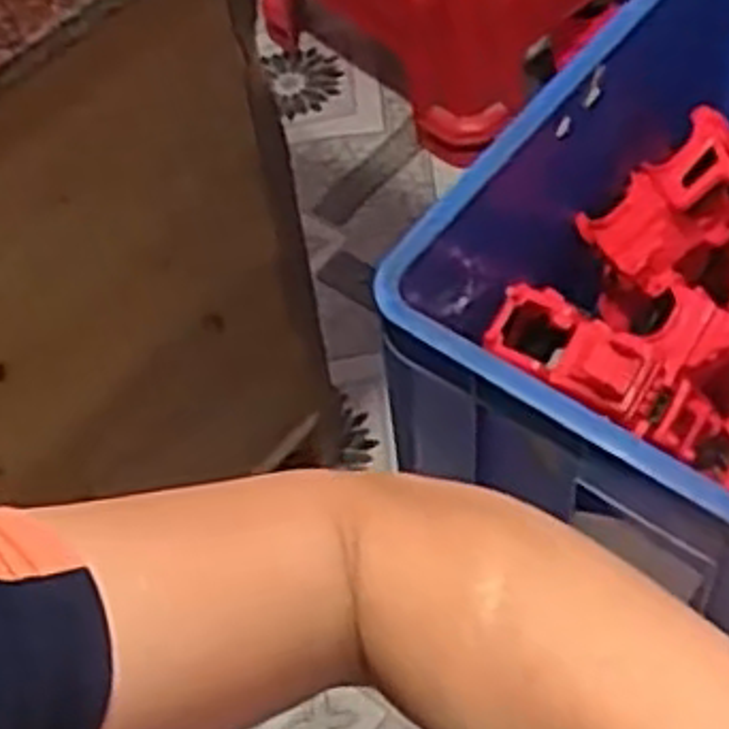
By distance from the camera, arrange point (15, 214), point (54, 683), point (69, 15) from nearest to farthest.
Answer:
point (54, 683), point (69, 15), point (15, 214)

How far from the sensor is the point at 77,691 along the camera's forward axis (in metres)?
0.269

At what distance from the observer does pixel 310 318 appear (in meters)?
0.973

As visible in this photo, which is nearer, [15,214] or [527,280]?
[15,214]

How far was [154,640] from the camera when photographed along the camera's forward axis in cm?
28.4

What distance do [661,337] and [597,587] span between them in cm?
74.3

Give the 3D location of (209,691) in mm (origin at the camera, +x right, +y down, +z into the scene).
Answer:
(-37, 80, 292)

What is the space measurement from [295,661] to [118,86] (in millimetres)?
447

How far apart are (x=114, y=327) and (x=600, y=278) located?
0.484 meters

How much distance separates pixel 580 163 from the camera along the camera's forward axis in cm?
102.1

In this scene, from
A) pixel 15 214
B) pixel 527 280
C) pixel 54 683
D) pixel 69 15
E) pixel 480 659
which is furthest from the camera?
pixel 527 280

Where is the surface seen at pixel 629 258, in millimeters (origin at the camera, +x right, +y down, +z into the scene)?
(226, -89, 1017)

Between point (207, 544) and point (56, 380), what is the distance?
0.514 metres

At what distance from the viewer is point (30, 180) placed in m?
0.672

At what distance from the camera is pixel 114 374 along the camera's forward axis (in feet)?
2.789

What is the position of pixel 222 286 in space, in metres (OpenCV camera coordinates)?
(-0.104, -0.057, 0.908)

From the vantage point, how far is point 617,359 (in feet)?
3.097

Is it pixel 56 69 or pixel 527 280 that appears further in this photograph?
pixel 527 280

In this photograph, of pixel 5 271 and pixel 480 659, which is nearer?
pixel 480 659

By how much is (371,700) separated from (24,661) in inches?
31.70

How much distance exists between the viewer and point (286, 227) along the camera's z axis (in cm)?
89.8

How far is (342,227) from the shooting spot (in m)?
1.406

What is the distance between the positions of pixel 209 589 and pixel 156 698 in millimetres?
31
